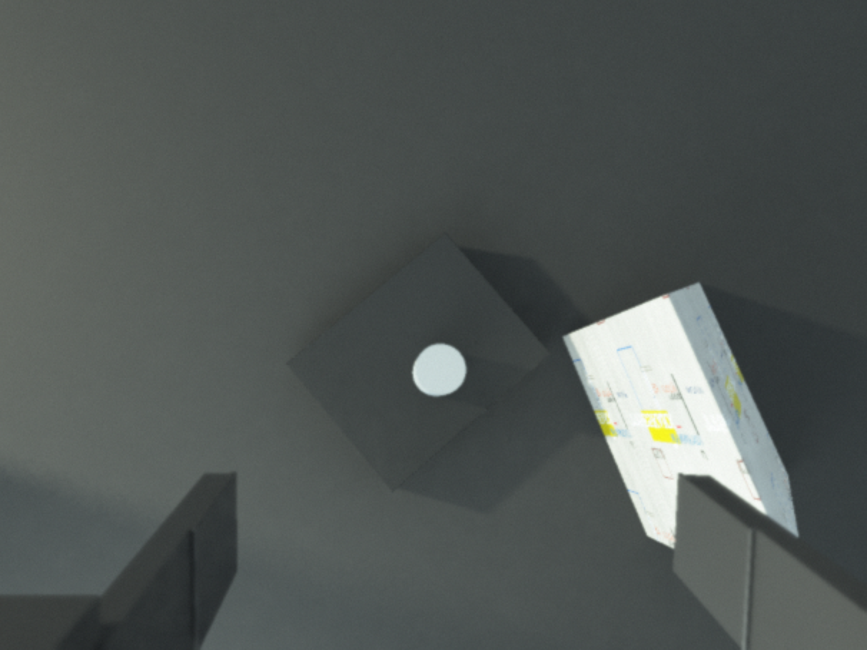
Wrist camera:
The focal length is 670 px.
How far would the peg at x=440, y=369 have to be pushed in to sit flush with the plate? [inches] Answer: 1.2
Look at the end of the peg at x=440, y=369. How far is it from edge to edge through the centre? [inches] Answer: 1.1
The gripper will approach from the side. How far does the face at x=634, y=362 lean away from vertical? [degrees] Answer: 0
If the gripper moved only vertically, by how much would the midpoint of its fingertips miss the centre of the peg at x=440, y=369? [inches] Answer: 1.9
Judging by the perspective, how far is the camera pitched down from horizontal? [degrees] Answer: 82
